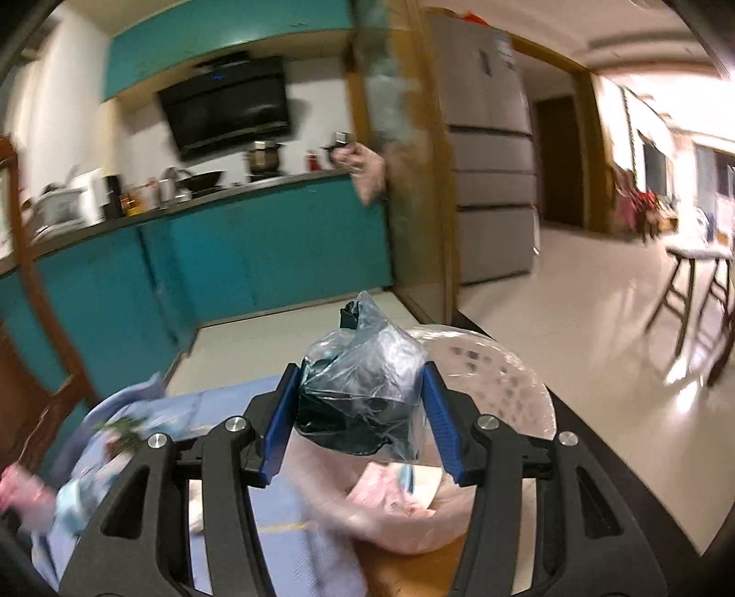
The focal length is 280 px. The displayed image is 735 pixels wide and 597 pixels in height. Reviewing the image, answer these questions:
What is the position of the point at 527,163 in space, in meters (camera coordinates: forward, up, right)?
(1.469, 0.881, 1.068)

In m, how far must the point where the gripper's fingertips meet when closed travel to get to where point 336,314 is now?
1.458

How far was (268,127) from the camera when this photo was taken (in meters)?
1.619

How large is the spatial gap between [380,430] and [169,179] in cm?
215.5

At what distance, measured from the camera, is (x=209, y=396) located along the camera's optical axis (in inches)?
14.44

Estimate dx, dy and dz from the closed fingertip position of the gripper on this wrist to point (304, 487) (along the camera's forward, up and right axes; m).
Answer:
(0.048, -0.108, -0.046)

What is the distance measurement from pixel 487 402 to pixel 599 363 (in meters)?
0.949

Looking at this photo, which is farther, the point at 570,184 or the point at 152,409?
the point at 570,184

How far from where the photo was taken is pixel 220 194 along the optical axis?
1.346 metres

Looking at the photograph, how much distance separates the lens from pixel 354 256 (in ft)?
5.399

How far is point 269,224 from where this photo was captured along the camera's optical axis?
4.830 ft

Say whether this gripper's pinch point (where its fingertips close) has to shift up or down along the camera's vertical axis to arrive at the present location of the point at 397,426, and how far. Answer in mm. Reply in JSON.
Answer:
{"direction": "down", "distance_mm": 20}

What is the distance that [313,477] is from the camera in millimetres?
189

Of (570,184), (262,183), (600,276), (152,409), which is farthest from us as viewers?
(570,184)

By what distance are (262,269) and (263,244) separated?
0.147 metres

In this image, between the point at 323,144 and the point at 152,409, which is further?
the point at 323,144

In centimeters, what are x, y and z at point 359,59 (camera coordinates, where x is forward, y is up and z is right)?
(132.6, 152.7, -2.5)

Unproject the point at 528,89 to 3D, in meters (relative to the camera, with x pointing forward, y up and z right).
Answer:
(2.815, 3.133, 2.473)

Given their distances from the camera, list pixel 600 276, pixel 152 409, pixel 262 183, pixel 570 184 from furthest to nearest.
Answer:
pixel 570 184, pixel 600 276, pixel 262 183, pixel 152 409

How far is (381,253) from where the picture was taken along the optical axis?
5.492 feet

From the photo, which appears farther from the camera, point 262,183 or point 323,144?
point 323,144

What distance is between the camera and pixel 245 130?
158.5 cm

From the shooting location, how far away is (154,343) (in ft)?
3.374

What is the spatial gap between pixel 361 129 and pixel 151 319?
169.5 cm

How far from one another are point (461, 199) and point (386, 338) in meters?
1.567

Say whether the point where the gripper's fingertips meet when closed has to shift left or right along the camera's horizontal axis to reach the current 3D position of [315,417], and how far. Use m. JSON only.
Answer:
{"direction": "left", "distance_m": 0.022}

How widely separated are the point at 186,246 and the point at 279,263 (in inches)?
22.80
